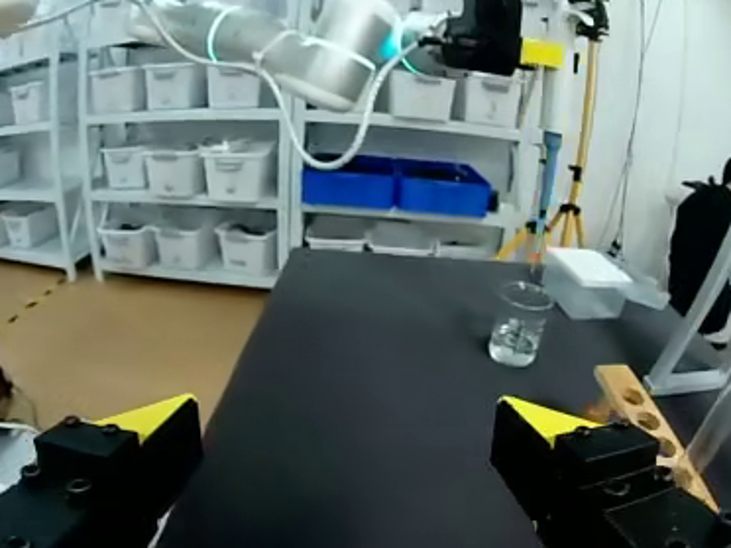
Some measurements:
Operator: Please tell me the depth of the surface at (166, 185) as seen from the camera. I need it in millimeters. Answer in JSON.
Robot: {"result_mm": 1829}
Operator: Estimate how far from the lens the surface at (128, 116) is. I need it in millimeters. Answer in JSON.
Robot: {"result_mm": 1717}
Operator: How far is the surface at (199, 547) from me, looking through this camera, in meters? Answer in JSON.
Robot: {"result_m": 0.226}
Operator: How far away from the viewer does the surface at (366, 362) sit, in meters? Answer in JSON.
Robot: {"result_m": 0.452}
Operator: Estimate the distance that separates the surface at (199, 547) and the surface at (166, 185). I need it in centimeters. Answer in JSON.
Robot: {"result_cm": 192.1}
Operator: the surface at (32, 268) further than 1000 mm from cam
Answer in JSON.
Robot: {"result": true}
